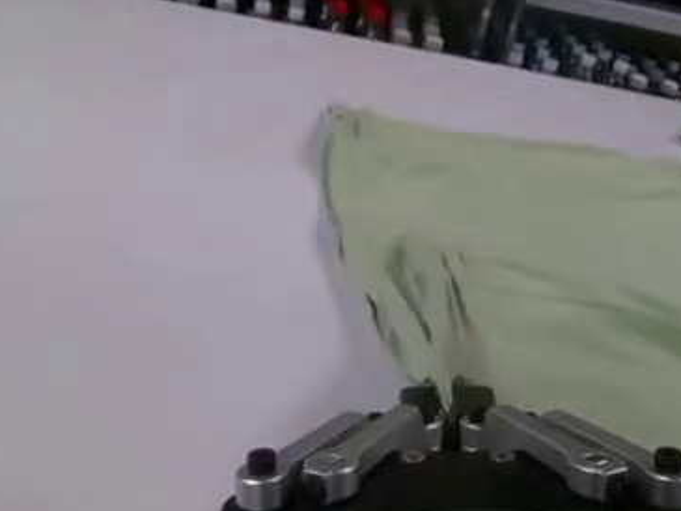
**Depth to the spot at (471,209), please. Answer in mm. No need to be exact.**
379

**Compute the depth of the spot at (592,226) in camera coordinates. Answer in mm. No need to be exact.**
387

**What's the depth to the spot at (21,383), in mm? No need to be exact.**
242

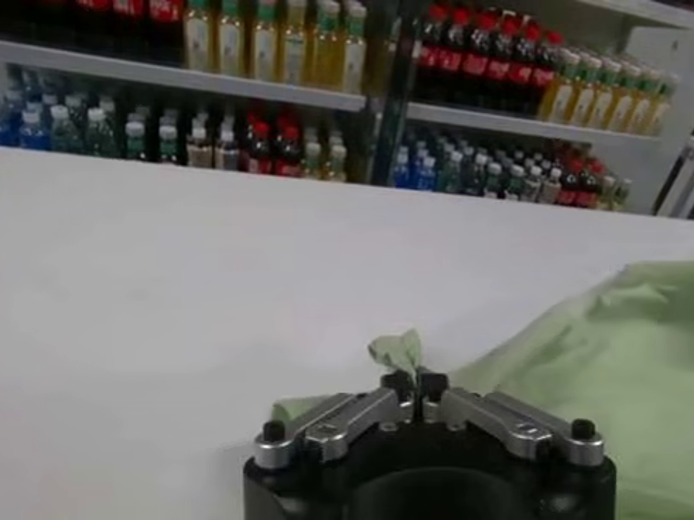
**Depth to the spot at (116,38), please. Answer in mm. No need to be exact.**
1090

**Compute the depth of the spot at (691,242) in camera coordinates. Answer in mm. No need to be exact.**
611

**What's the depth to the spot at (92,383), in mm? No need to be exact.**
275

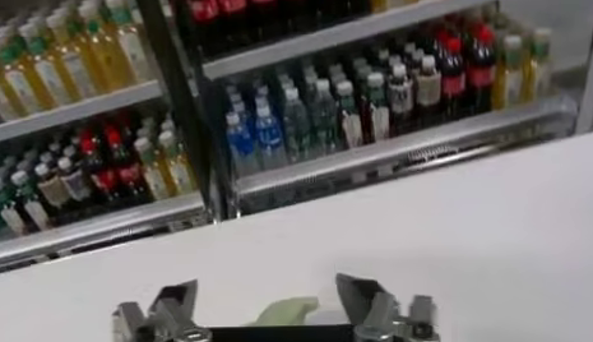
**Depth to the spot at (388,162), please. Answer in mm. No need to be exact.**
1145

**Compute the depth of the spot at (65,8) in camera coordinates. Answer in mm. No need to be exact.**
1000

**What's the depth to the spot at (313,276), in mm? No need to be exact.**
321

